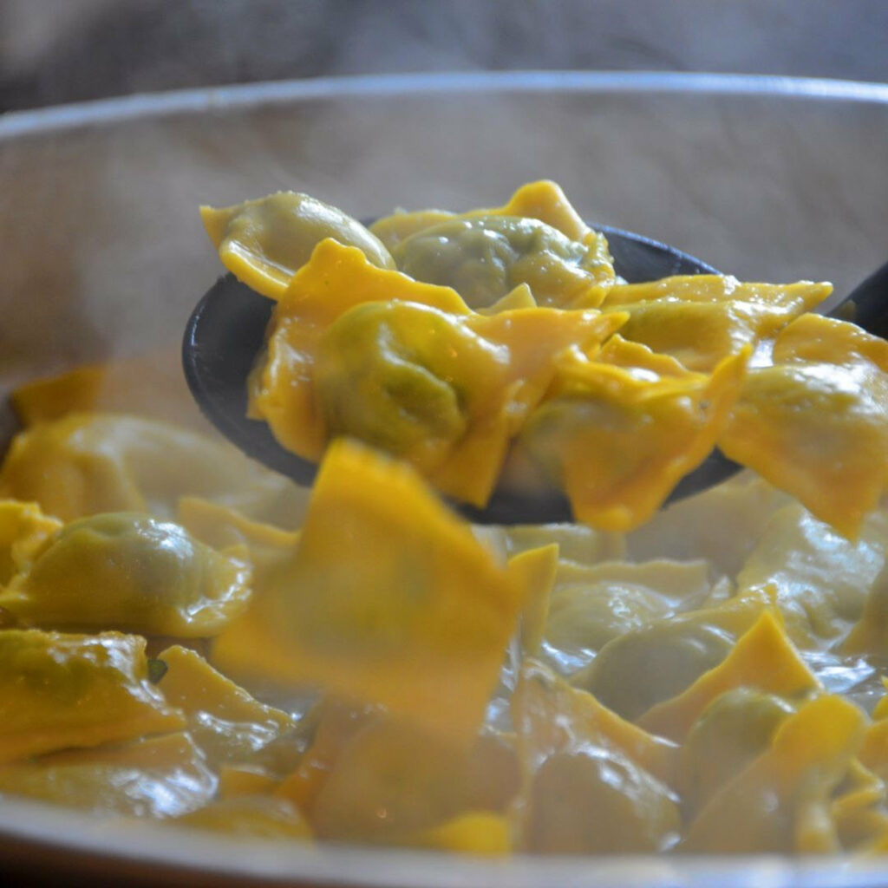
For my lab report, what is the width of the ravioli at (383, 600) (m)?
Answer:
0.042 metres.
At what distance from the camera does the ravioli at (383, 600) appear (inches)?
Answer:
12.1 inches.
